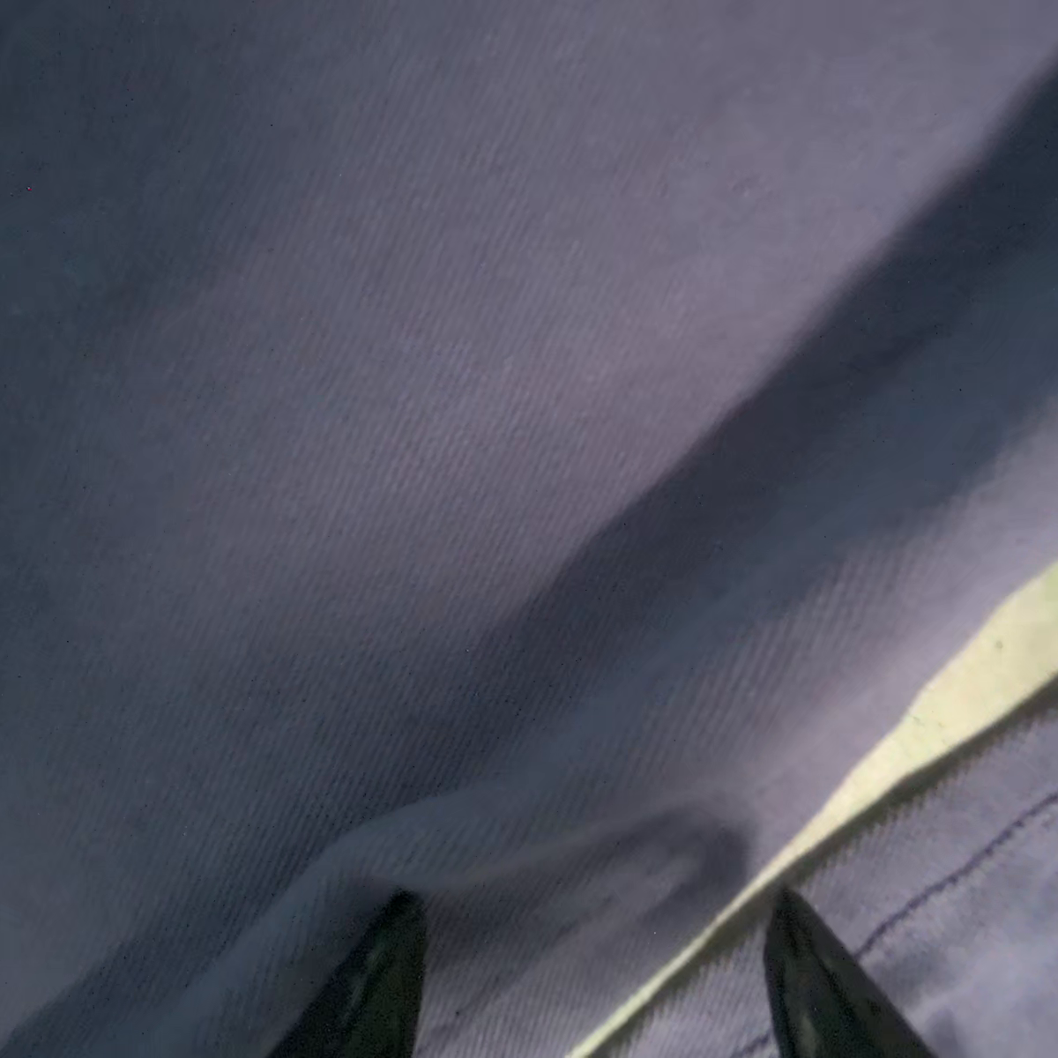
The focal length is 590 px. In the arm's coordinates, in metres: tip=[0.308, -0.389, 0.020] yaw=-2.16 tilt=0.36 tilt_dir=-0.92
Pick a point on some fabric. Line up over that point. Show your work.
Fabric: at (434, 424)
Where the gripper would land: (589, 912)
Gap right in the image ≈ -0.023 m
Gap up in the image ≈ 0.070 m
Image right, in the arm's axes = (cos(yaw), sin(yaw)) = (cos(-2.16), sin(-2.16)) = (-0.556, -0.831)
Image up, in the arm's axes = (-sin(yaw), cos(yaw)) = (0.831, -0.556)
Move = gap right · image right + gap up · image up = -0.023 · (-0.556, -0.831) + 0.070 · (0.831, -0.556) = (0.071, -0.020) m
New position = tip + move = (0.308, -0.389) + (0.071, -0.020) = (0.379, -0.409) m
Length of the move = √(0.071² + (-0.020)²) = 0.074 m
Lined up to begin with (within 0.02 m)? 0.074 ≥ 0.02, so no
